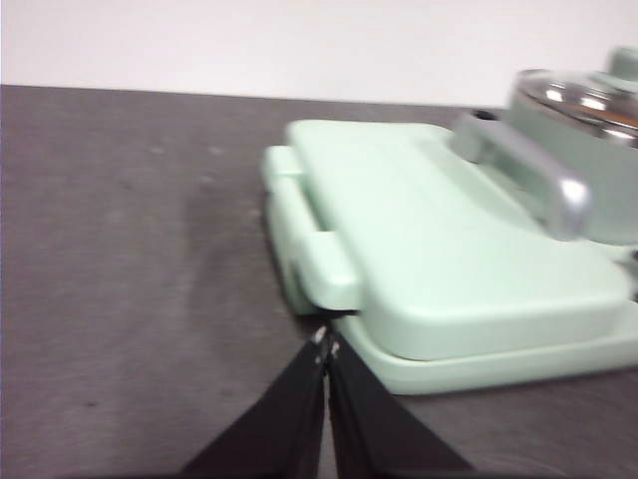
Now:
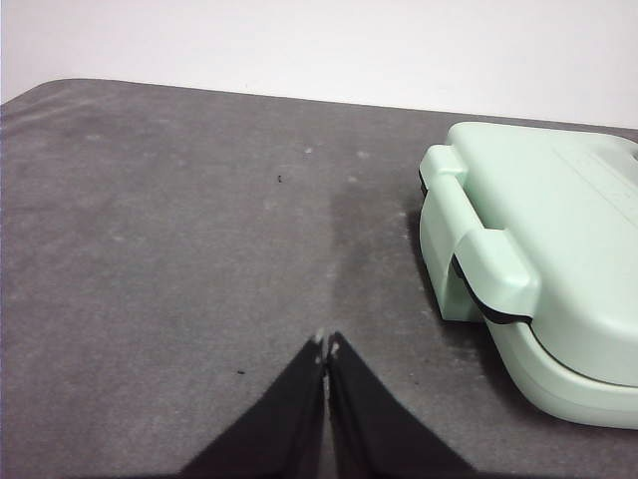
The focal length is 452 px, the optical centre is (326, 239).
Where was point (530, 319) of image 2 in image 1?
[357, 311]
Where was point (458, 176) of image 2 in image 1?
[296, 177]
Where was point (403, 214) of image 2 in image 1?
[258, 212]
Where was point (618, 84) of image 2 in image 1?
[447, 67]
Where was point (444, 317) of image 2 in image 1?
[297, 312]
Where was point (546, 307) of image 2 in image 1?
[368, 300]
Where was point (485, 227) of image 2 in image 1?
[321, 228]
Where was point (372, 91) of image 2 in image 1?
[223, 81]
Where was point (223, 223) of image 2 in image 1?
[62, 243]
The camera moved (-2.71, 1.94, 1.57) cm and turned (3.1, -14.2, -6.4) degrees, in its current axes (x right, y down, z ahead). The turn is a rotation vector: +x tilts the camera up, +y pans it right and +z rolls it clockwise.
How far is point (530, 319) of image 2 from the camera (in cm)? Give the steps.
Match in image 1: (357, 311)
Lens distortion: small
Corrected for the turn = (357, 311) rotated by (-3.1, 14.2, 6.4) degrees = (464, 350)
Shift in x = 464 − 530 = -66 px
Pixels from centre = 464 − 326 = 138 px
Depth = (focal length × move right − pixels from centre × move ahead) / shift = (452 × (-2.71) − 138 × 1.57) / (-66) = (-1224.92 − 216.66) / (-66) = -1441.58 / (-66) = 21.8 cm
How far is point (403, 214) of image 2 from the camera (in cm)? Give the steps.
Match in image 1: (258, 212)
Lens distortion: small
Corrected for the turn = (258, 212) rotated by (-3.1, 14.2, 6.4) degrees = (373, 236)
Shift in x = 373 − 403 = -30 px
Pixels from centre = 373 − 326 = 47 px
Depth = (focal length × move right − pixels from centre × move ahead) / shift = (452 × (-2.71) − 47 × 1.57) / (-30) = (-1224.92 − 73.79) / (-30) = -1298.71 / (-30) = 43.3 cm
